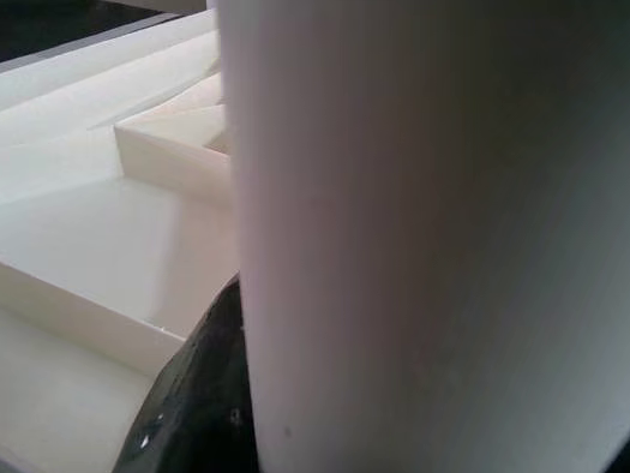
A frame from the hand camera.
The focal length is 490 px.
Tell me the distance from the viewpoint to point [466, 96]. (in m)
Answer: Its depth is about 0.042 metres.
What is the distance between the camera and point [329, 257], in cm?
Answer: About 5.4 centimetres.
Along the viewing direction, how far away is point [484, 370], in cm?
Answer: I'd say 5.6 centimetres.
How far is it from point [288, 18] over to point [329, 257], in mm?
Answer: Approximately 25 millimetres.
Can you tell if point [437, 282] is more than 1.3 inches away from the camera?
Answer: yes
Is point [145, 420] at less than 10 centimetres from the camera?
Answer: yes
